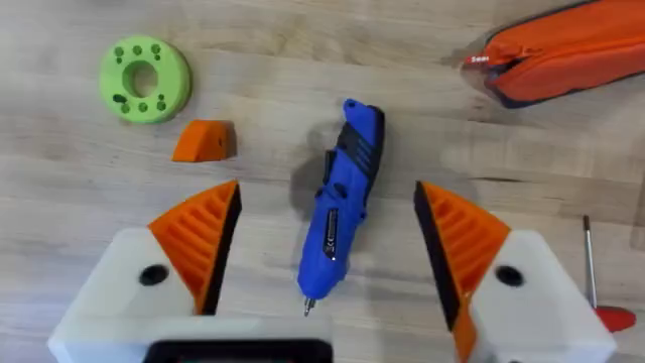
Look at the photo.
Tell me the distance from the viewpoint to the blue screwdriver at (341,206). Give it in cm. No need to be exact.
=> 36 cm
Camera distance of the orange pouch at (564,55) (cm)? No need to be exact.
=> 30 cm
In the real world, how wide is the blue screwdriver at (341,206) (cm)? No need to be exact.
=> 5 cm
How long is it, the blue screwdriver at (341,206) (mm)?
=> 198 mm
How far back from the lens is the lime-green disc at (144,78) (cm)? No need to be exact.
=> 39 cm
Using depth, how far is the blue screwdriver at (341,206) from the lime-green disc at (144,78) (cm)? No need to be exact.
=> 25 cm
